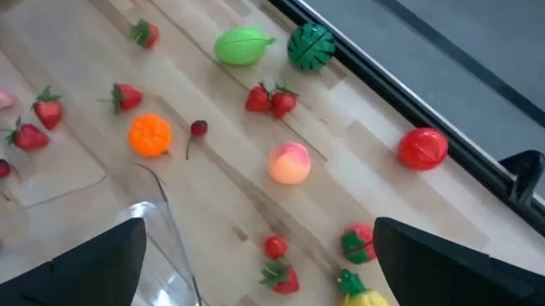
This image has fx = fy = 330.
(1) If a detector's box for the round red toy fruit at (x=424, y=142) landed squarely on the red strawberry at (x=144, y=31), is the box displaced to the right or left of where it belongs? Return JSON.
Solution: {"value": "left"}
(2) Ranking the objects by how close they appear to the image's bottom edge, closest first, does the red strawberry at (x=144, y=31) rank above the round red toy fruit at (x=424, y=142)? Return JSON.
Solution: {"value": "no"}
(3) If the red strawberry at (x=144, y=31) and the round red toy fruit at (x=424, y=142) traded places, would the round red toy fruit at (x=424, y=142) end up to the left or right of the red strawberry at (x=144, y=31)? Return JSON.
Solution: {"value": "left"}
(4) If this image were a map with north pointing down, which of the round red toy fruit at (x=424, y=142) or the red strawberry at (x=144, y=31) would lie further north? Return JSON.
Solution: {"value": "the round red toy fruit"}
